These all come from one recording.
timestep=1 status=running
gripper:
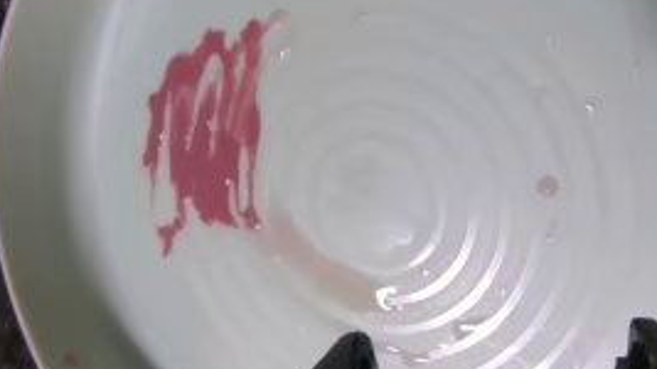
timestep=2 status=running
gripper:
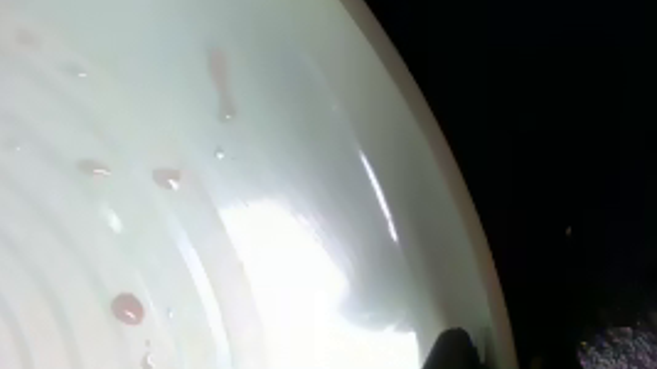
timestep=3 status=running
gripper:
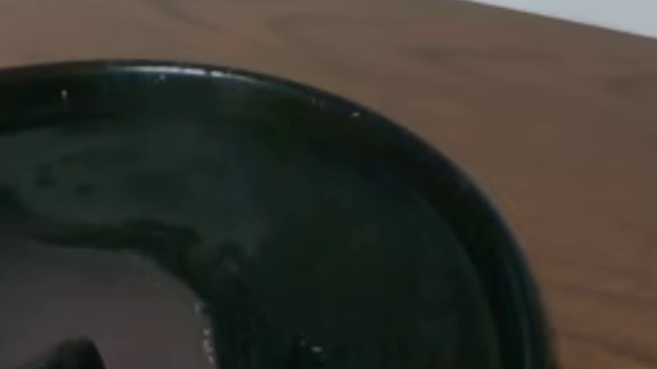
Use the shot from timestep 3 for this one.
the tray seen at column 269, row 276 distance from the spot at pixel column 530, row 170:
158 millimetres
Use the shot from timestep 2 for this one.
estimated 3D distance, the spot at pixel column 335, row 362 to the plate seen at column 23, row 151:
47 millimetres
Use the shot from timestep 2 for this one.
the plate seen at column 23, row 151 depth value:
106 millimetres
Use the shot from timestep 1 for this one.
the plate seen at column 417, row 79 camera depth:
169 millimetres
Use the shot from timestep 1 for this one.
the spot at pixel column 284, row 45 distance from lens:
182 millimetres
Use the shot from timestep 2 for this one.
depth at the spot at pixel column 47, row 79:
101 millimetres
